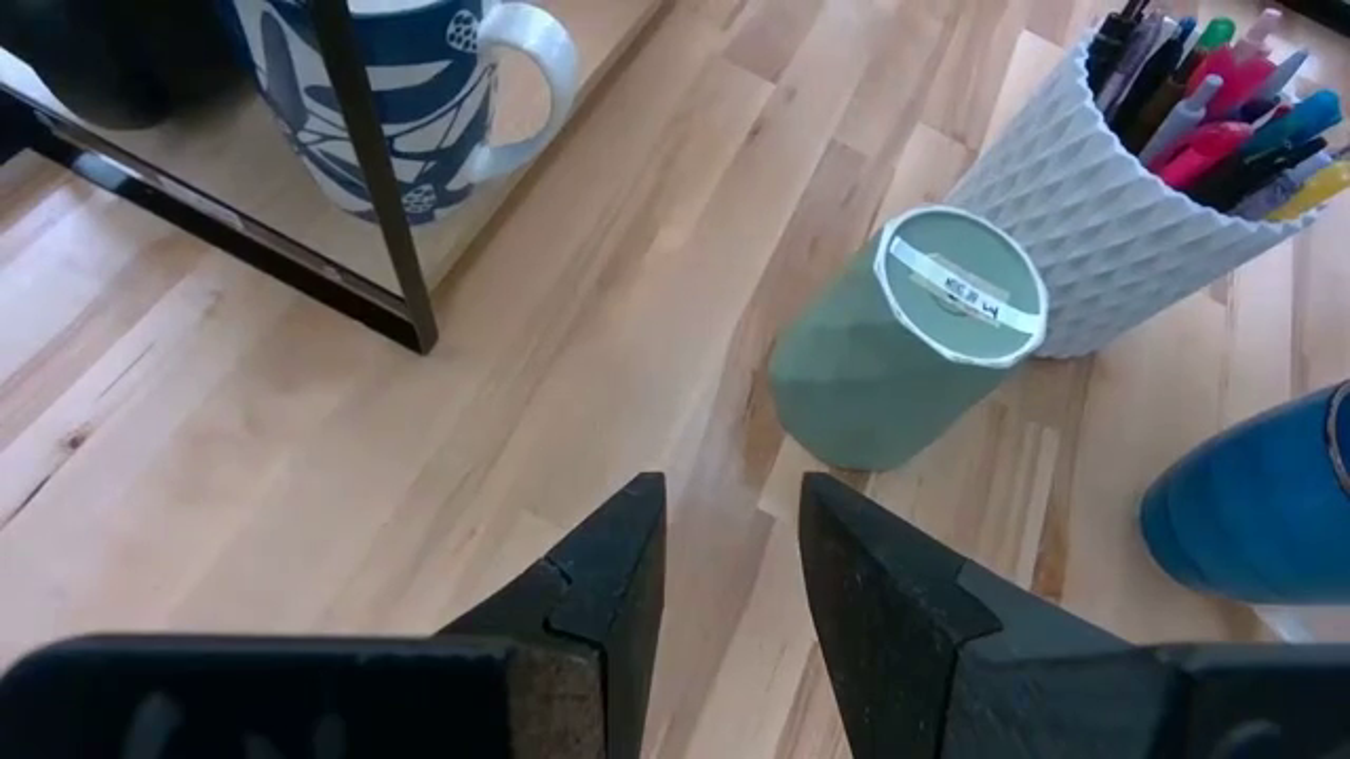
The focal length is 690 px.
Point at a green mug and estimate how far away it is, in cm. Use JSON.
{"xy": [920, 327], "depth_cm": 24.7}
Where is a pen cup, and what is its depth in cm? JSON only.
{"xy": [1127, 245], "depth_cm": 28.2}
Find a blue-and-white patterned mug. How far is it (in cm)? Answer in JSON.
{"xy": [429, 41], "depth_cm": 19.0}
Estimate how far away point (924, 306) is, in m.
0.252
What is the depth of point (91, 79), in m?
0.203
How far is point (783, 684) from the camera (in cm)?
27.6
